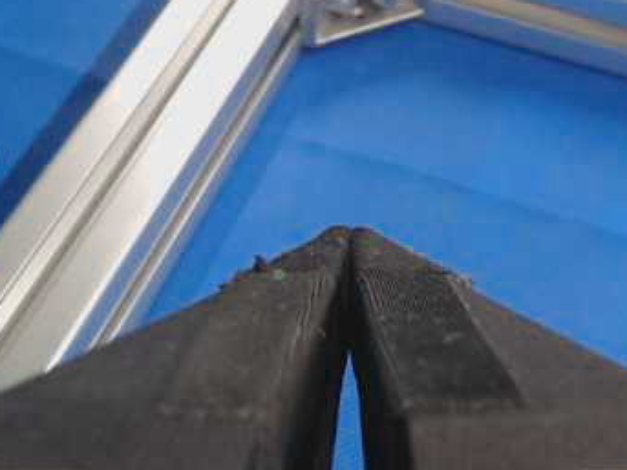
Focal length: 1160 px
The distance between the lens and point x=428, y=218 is 300 millimetres.
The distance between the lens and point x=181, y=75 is 312 millimetres.
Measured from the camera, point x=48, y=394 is 80 millimetres away.
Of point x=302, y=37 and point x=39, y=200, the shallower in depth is point x=39, y=200.
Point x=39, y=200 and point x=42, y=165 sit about 35 millimetres from each other.
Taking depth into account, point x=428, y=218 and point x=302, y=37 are 73 millimetres apart.
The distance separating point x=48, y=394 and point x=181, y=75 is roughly 238 millimetres.
